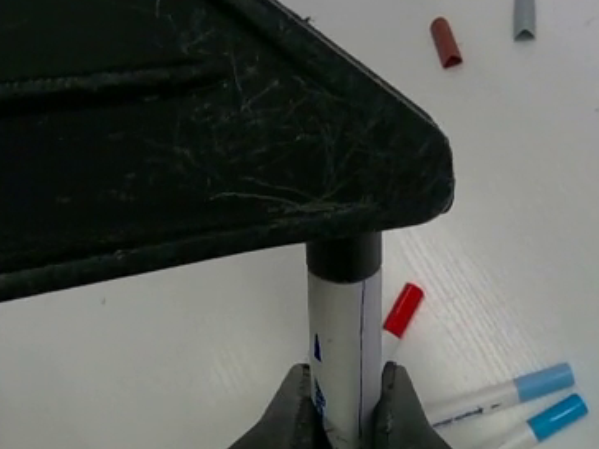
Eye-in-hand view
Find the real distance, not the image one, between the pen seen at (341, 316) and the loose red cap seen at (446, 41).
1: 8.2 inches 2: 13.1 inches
2
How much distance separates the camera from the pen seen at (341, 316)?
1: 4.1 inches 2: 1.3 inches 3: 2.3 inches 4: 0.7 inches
1
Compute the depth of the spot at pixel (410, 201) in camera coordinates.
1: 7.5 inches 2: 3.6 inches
2
